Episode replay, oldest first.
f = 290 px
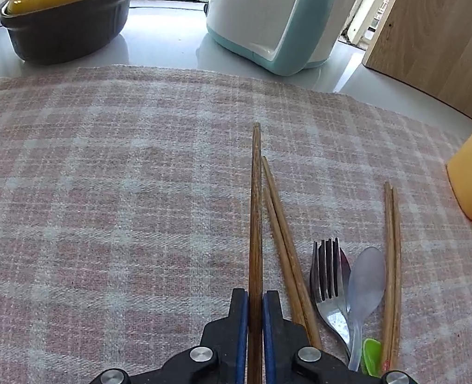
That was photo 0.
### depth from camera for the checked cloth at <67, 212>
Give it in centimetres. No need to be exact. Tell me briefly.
Roughly 17 centimeters from the viewpoint.

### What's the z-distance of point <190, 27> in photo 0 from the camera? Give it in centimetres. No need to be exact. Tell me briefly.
34 centimeters from the camera.

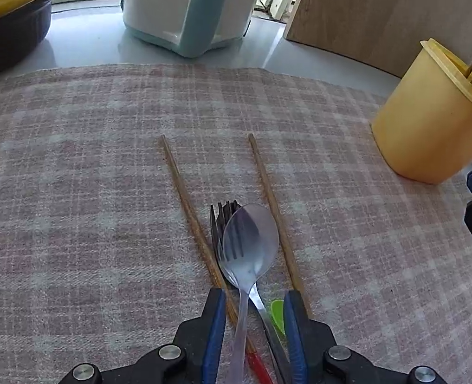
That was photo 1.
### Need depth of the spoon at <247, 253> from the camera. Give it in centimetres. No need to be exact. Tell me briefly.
Depth: 19 centimeters.

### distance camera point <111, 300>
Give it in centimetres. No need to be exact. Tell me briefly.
15 centimeters or so.

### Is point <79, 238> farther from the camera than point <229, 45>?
nope

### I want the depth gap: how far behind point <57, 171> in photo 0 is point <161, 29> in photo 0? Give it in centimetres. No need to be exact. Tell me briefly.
Roughly 15 centimeters farther from the camera.

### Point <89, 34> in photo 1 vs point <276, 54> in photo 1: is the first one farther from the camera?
nope

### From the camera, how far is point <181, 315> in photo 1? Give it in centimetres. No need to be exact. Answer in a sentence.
I'd estimate 16 centimeters.

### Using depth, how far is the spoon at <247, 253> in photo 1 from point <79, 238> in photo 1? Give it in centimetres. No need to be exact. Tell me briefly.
roughly 11 centimeters

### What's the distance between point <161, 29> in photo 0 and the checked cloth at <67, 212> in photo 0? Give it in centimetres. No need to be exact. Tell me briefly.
Somewhere around 28 centimeters.

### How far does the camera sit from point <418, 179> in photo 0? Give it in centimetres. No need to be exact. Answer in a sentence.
It's about 26 centimeters away.

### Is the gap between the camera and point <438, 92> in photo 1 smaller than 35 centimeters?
yep

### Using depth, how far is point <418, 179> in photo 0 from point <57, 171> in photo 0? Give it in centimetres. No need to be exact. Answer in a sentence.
It comes to 33 centimeters.

